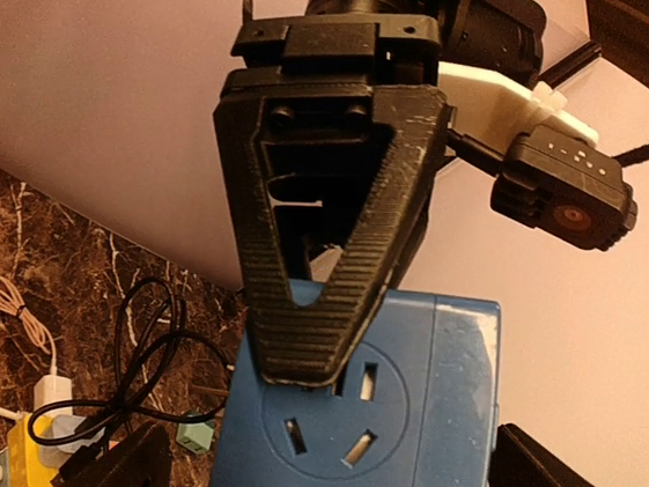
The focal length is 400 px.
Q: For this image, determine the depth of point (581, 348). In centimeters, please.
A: Approximately 49.6 centimeters.
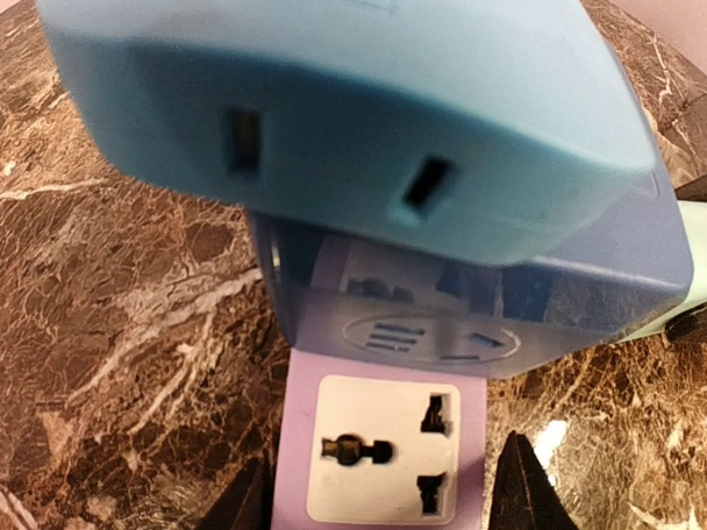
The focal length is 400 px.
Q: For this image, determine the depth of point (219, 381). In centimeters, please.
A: Approximately 11.3 centimeters.
